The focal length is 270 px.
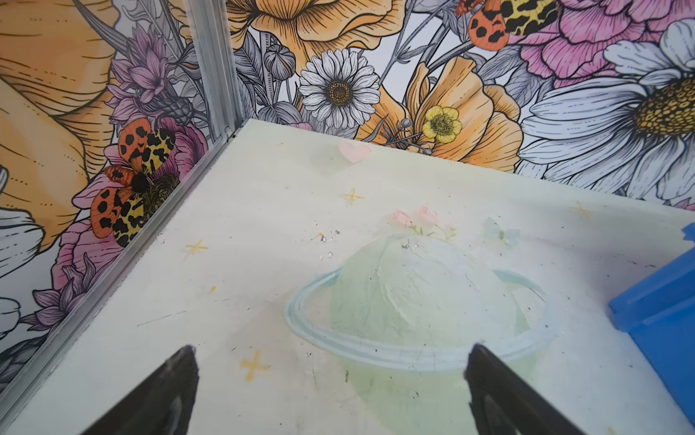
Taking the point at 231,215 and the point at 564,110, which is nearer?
the point at 231,215

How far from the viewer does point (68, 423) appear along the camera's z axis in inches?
7.71

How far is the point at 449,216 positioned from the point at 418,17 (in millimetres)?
243

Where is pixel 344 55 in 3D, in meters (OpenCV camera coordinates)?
(-0.005, -0.222, 0.397)

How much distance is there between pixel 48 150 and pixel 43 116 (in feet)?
0.089

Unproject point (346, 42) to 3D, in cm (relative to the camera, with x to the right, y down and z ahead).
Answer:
(-0.2, -23.3, 38.3)

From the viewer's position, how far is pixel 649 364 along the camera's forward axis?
281 millimetres

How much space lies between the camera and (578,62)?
0.353 metres

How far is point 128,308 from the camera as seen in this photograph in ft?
0.818

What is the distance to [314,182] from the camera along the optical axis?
0.385 m

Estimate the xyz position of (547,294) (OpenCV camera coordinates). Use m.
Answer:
(0.219, 0.079, 0.316)

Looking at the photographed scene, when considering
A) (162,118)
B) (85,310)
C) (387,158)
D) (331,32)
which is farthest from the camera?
(387,158)

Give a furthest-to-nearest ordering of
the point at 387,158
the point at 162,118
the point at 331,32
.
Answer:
the point at 387,158
the point at 331,32
the point at 162,118

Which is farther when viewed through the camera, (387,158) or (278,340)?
(387,158)

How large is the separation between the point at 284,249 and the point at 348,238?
76 mm

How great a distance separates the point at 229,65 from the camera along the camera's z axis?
42.6cm

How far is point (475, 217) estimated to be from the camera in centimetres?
38.0

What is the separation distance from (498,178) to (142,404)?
47.7 cm

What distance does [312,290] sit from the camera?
0.930 ft

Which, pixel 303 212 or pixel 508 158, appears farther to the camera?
pixel 508 158

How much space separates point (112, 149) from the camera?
0.288 metres

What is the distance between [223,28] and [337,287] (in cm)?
38.6

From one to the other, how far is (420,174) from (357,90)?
156mm
